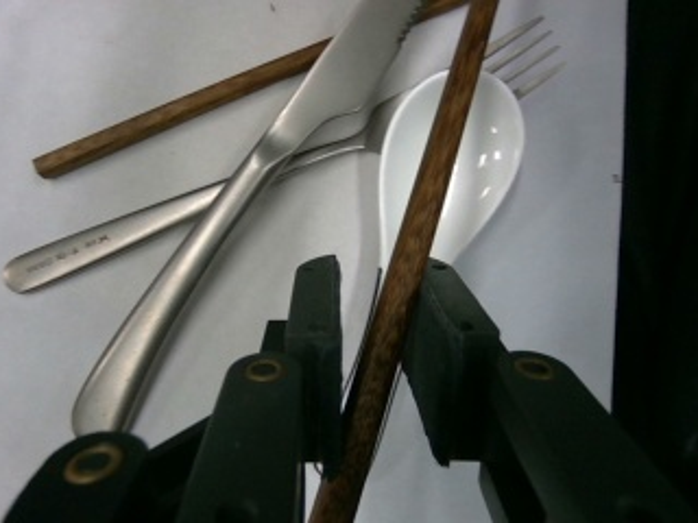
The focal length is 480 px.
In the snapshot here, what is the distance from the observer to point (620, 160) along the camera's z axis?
168 mm

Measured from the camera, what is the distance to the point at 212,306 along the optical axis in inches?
6.20

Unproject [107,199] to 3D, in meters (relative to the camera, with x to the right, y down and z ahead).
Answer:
(-0.084, -0.022, 0.161)

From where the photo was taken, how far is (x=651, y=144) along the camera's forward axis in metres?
0.19

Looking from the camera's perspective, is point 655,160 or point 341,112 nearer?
point 341,112

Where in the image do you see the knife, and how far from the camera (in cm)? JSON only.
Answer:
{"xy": [230, 219], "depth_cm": 15.4}

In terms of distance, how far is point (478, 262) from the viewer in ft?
0.53

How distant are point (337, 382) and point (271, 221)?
0.10 meters

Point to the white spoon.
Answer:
(463, 149)

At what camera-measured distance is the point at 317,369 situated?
7.4 centimetres

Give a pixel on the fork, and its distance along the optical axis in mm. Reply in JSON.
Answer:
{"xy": [164, 223], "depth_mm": 158}

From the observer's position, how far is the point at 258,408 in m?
0.06

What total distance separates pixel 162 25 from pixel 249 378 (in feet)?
0.51

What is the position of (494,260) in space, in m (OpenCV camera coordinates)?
(0.049, 0.000, 0.162)

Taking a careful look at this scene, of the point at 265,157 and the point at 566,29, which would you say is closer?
the point at 265,157

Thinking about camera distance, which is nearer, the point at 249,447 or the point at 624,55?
the point at 249,447

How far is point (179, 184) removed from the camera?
6.39 inches

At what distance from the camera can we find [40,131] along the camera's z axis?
0.16 meters

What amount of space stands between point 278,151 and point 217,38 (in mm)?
55

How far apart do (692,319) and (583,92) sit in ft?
0.32
